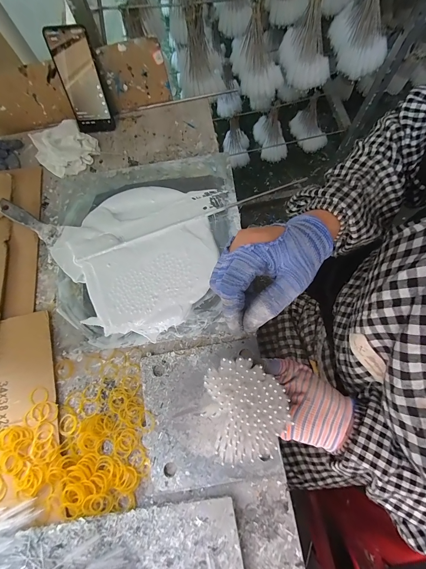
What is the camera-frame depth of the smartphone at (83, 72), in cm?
50.2
